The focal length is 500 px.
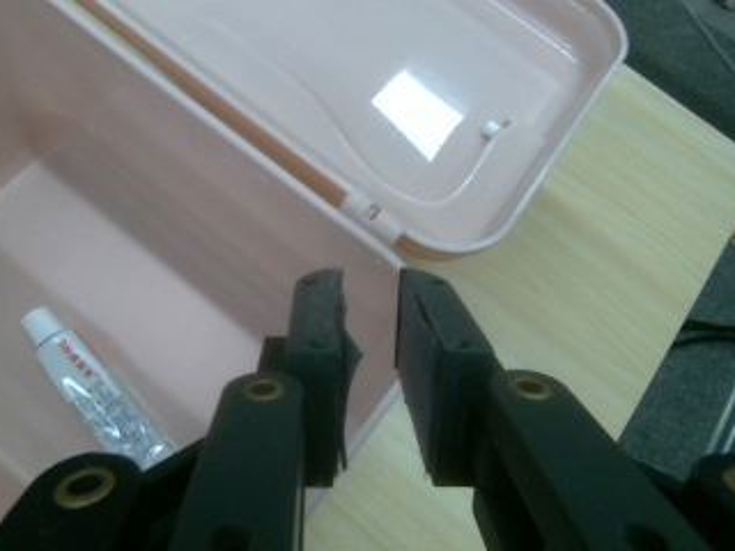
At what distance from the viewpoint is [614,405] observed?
284 millimetres

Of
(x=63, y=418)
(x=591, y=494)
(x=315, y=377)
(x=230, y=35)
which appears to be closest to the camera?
(x=591, y=494)

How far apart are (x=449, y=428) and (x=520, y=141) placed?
0.497 feet

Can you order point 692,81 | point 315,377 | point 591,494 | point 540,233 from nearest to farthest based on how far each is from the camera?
point 591,494 < point 315,377 < point 540,233 < point 692,81

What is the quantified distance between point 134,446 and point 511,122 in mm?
221

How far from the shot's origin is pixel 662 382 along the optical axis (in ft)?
3.209

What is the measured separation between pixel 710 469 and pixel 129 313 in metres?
0.247

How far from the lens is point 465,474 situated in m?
0.077

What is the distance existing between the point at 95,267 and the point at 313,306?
0.689ft

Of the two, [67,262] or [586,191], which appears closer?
[67,262]

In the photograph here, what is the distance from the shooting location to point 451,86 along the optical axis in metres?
0.217

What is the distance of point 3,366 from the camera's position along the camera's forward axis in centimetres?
23.0

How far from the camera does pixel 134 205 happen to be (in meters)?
0.260

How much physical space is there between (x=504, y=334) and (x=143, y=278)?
0.198 meters

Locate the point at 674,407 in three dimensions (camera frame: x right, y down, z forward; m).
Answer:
(0.562, 0.244, 0.967)

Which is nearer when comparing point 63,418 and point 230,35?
point 230,35

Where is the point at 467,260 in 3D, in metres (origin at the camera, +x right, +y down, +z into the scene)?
(0.056, -0.009, 0.292)

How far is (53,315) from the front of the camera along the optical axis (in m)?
0.239

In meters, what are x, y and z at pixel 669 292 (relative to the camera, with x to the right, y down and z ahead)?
(0.178, 0.010, 0.311)

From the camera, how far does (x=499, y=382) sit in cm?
7.1

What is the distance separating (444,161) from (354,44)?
0.065 meters

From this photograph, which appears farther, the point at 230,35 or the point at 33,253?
the point at 33,253

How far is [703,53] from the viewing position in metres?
1.220
